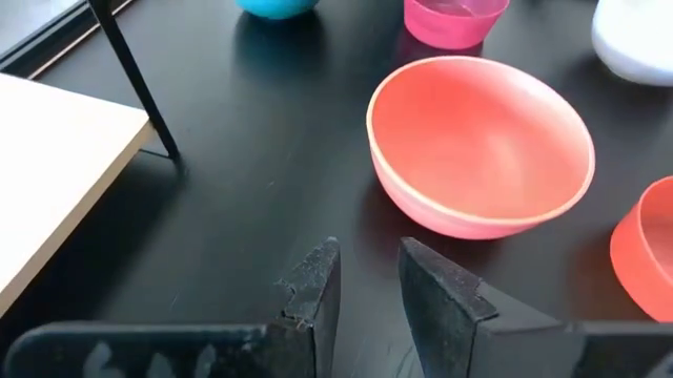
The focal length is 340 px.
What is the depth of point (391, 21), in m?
0.423
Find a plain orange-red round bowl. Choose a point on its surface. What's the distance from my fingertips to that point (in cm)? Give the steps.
Where the fingertips would meet: pixel (370, 251), depth ≈ 11.0 cm
Plain orange-red round bowl: pixel (482, 145), depth ≈ 29.8 cm
Ahead = object depth − fingertip depth = 29.8 − 11.0 = 18.8 cm
Right of the fingertips ≈ 11.5 cm
Down from the fingertips ≈ -6.0 cm
Distance = √(ahead² + right² + down²) = √(18.8² + 11.5² + (-6.0)²) = 22.8 cm
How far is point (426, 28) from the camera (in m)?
0.383
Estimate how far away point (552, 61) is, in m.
0.390
